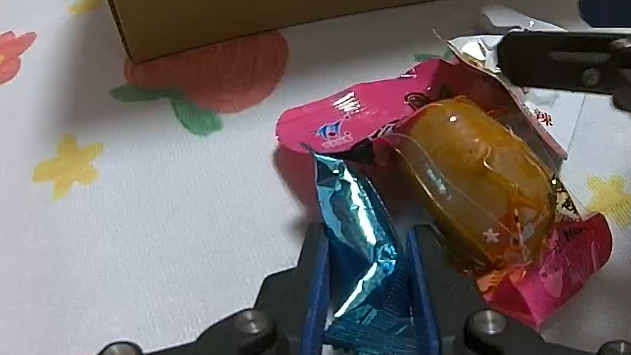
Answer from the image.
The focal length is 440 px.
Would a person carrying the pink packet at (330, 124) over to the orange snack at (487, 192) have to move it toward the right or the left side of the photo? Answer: right
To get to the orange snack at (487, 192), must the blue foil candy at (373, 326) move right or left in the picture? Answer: right
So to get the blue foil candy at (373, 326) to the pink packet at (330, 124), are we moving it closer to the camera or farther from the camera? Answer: farther
